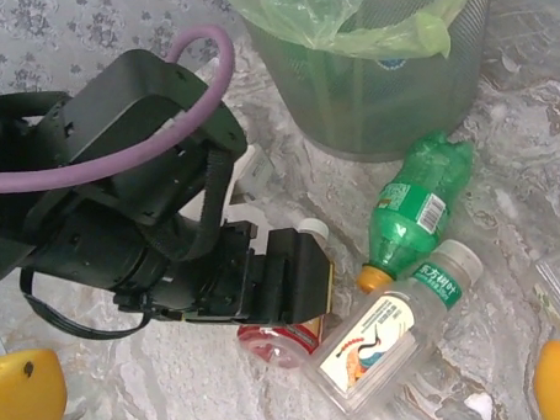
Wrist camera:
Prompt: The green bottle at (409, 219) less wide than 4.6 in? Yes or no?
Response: yes

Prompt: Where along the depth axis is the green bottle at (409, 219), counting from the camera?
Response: Approximately 15.6 in.

